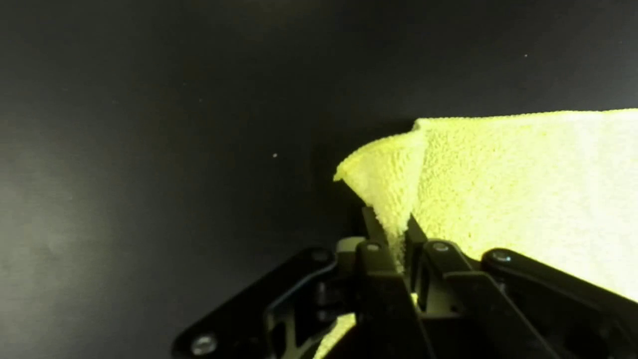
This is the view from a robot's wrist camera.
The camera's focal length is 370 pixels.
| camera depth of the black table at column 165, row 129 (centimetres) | 16.2 |
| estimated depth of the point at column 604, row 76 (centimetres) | 18.8 |
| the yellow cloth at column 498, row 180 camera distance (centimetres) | 17.4 |
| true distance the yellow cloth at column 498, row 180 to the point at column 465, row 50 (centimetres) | 6.5 |
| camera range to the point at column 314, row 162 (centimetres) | 17.2 |
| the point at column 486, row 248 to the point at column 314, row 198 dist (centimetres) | 8.7 |
